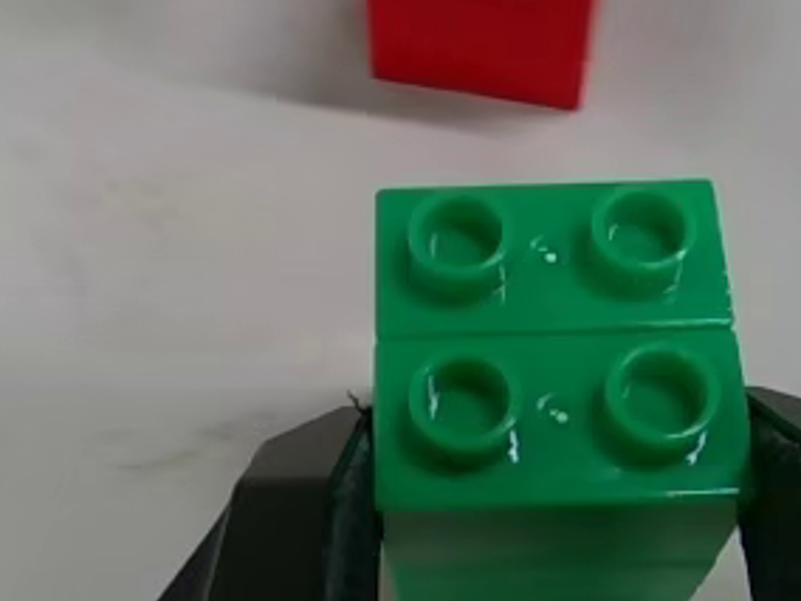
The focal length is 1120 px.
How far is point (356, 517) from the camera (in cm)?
8.4
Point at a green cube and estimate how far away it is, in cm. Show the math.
Position in the image: (559, 387)
Opposite edges: (376, 404), (743, 394)
Apparent span = √((743 − 376)² + (404 − 394)²) = 367 px
Actual span ≈ 3.1 cm
Depth = focal length × actual span / apparent span = 1120 × 3.1 / 367 = 9.5 cm
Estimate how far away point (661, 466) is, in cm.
9.0
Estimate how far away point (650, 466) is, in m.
0.090
